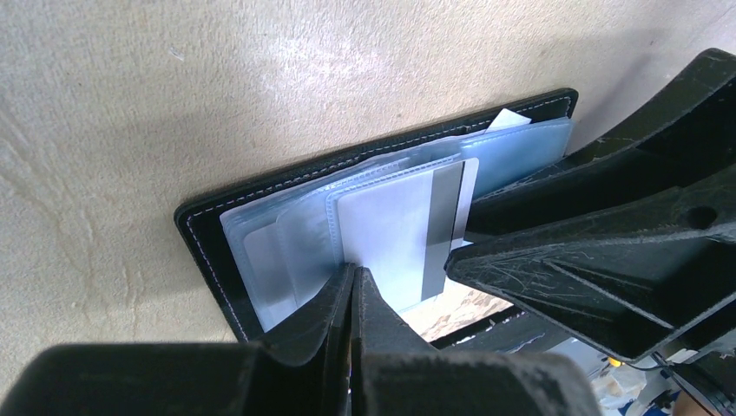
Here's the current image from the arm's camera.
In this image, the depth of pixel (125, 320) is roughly 12.5 centimetres.
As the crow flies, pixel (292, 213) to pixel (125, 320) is 6.8 centimetres.
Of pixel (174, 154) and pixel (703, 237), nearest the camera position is pixel (174, 154).
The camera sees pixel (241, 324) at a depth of 14.2 centimetres.
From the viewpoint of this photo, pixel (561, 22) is 13.1 centimetres away.
